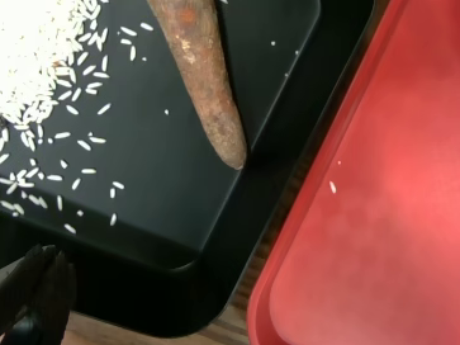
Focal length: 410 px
What's the approach distance from the fingertips to the red tray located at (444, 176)? Answer: About 5.2 inches.
Relative to my gripper, is the red tray on the left or the right? Answer: Right.
